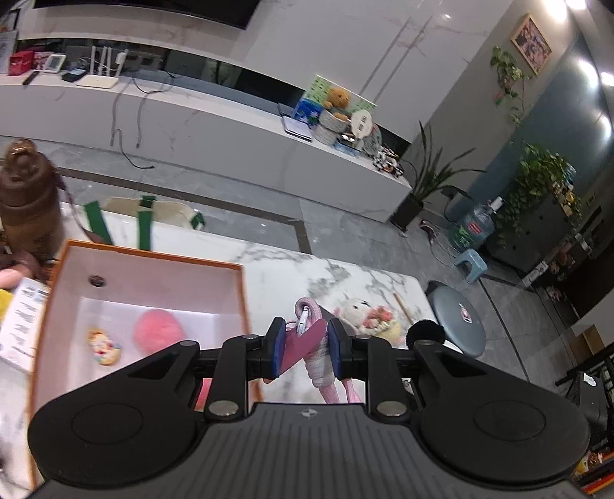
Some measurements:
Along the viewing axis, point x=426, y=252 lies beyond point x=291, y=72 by sixty-three centimetres.
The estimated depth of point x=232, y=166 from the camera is one hundred thirty centimetres.
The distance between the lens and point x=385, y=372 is eight centimetres.
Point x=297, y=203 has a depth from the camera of one hundred forty-nine centimetres.
